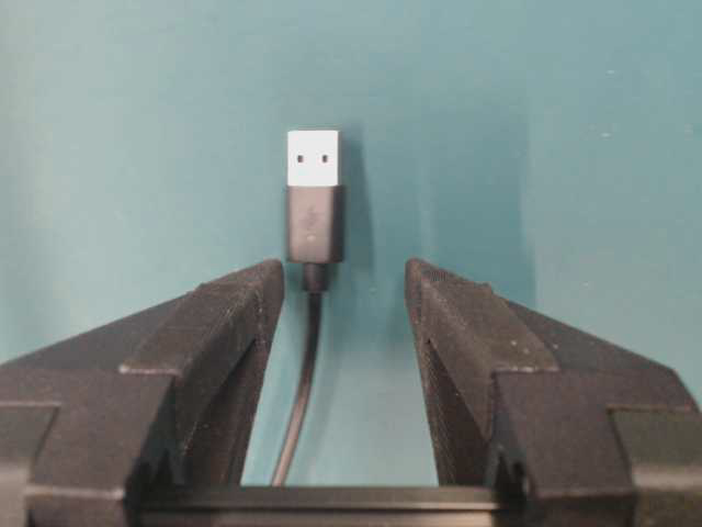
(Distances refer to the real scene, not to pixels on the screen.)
Based on this photo, what's the distance between the spot at pixel (536, 242) and the spot at pixel (74, 267)? Tell me briefly.
About 109 millimetres, straight-line.
Is the spot at pixel (569, 406) at a shallower depth than the spot at pixel (366, 49)?
Yes.
How far back from the lens is the teal table seen at (570, 132)? Tell me briefly.
About 163 millimetres from the camera.
What's the distance between the teal table seen at (570, 132) and the USB seen at (314, 194)? Tell me briefly.
Approximately 61 millimetres.
What's the z-distance of the USB seen at (314, 194) from the camera? Answer in a sentence.
It's 152 millimetres away.
distance the spot at pixel (569, 406) and the spot at pixel (366, 49)
Tell me briefly.
Roughly 108 millimetres.
What's the depth of the spot at pixel (395, 363) in this frame? Tell me briefly.
Looks like 172 millimetres.
